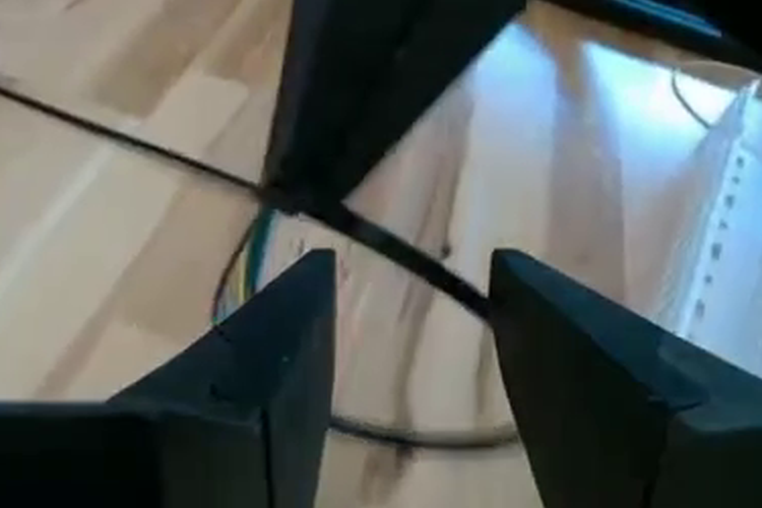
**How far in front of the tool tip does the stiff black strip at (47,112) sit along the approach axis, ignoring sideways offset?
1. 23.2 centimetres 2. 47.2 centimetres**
1

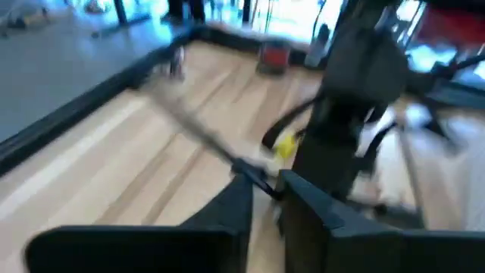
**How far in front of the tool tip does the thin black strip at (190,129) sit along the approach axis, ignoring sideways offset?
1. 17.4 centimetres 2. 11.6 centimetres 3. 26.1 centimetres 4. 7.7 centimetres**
3

